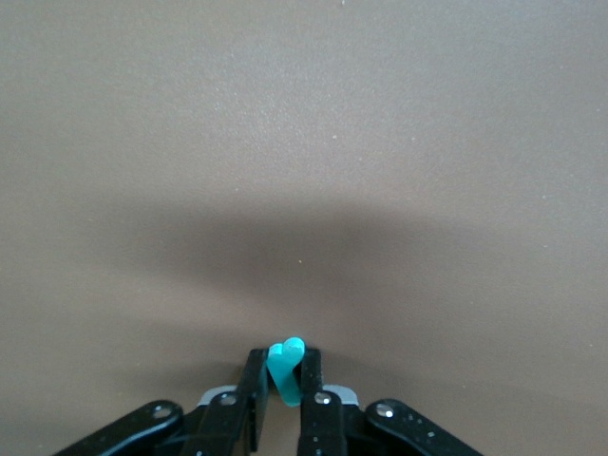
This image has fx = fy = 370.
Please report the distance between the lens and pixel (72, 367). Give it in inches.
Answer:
6.1 inches.
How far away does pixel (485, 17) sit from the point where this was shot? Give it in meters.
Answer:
0.137 meters.
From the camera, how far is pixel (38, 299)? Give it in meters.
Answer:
0.150 meters.
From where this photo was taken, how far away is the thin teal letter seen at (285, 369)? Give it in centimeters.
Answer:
14.9 centimeters.
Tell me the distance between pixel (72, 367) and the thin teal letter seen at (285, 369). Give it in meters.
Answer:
0.091 meters.
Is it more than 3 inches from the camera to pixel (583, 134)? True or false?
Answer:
True.
